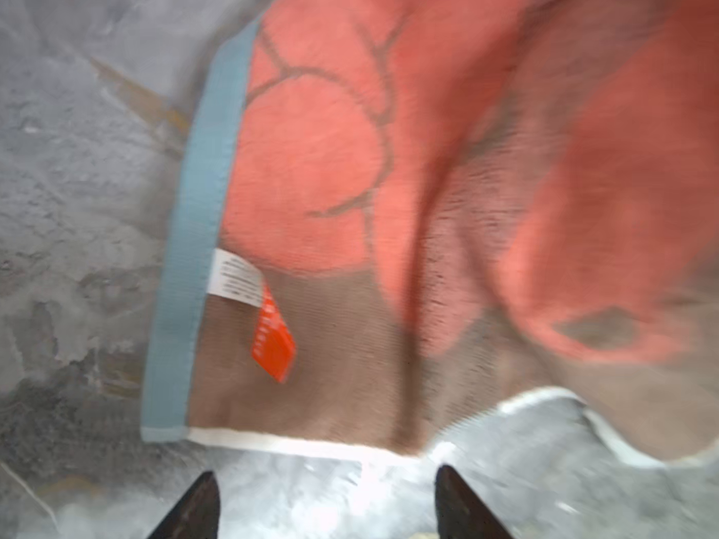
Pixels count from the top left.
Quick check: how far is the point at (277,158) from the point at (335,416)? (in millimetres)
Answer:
94mm
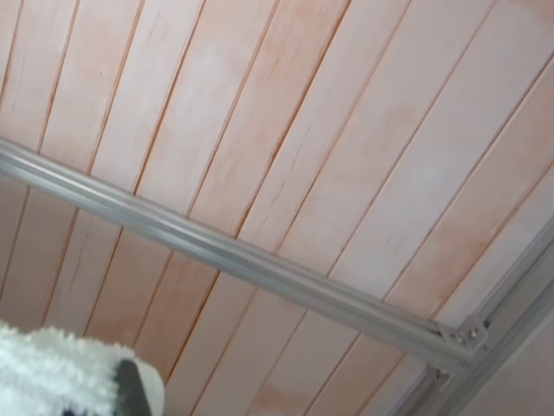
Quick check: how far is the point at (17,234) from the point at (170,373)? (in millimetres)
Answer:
298mm
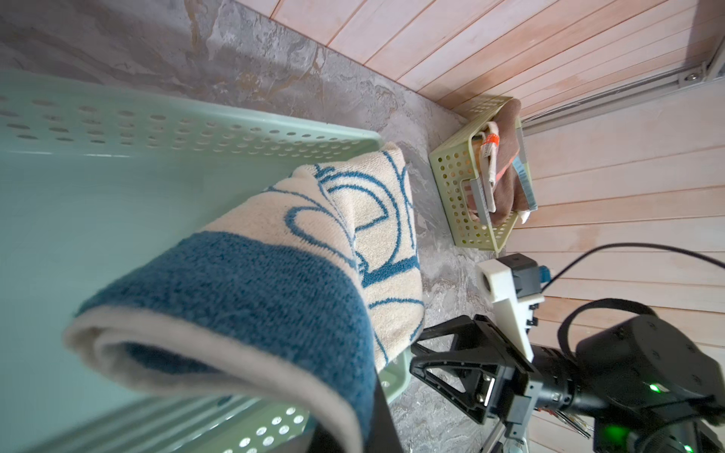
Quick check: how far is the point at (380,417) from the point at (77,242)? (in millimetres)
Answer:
220mm
